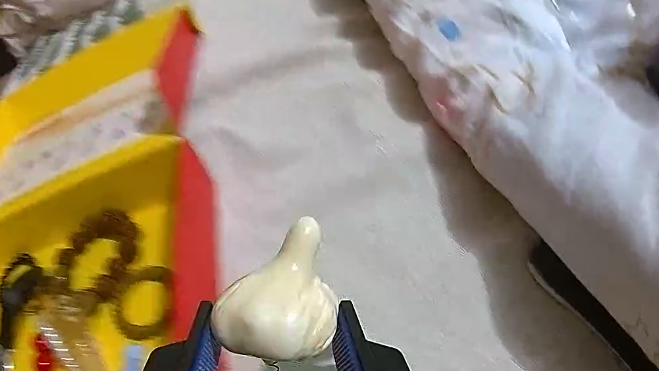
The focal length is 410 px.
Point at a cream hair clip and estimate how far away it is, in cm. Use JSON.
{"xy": [275, 310], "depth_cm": 10.1}
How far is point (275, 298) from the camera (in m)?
0.10
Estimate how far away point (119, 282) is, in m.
0.29
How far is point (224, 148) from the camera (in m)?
0.35
